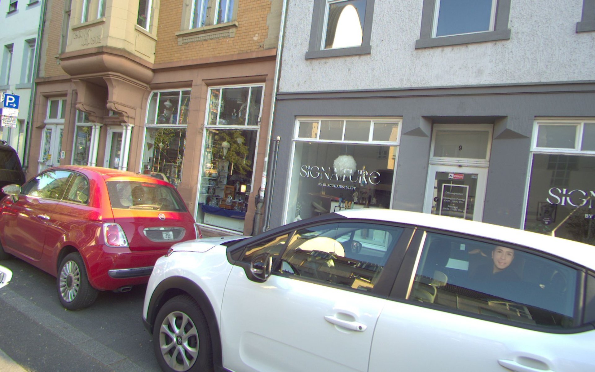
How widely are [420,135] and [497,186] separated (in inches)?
60.3

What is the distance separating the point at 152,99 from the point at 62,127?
538cm

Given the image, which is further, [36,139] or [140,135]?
[36,139]

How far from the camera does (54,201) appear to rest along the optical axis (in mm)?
3676

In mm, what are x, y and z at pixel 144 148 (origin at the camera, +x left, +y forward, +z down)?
(4852, 9587, -1382)

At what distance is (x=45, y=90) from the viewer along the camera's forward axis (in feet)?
40.6

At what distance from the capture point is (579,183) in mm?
8662

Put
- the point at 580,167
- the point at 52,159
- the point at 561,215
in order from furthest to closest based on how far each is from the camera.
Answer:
the point at 52,159
the point at 561,215
the point at 580,167

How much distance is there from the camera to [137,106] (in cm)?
936

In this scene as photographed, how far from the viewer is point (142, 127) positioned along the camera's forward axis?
950cm

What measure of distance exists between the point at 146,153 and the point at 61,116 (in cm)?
558

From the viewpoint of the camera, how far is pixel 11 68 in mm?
14001

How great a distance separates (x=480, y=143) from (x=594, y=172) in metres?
5.60

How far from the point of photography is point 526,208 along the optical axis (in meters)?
4.93

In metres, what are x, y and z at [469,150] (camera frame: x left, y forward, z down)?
(-3.23, 5.82, -0.81)

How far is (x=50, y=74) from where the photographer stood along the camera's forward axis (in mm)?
12228

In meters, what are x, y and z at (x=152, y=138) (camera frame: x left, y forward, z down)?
(4.71, 9.86, -1.74)

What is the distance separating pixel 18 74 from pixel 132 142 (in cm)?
919

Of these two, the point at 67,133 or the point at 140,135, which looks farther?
the point at 67,133

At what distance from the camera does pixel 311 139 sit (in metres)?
6.77

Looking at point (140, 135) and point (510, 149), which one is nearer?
point (510, 149)

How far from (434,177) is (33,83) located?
51.6 ft

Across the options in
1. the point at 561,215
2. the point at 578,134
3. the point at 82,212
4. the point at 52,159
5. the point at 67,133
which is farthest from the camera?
the point at 52,159
